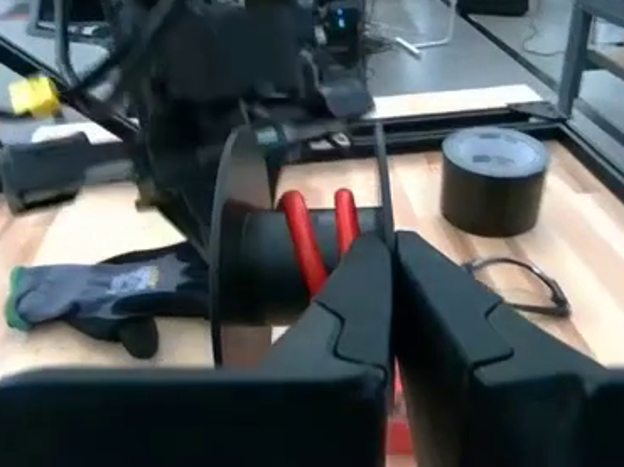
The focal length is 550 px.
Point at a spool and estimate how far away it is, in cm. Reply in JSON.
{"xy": [494, 157], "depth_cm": 55.5}
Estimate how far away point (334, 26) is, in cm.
276.2
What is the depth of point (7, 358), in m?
0.441
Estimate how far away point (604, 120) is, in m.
2.495
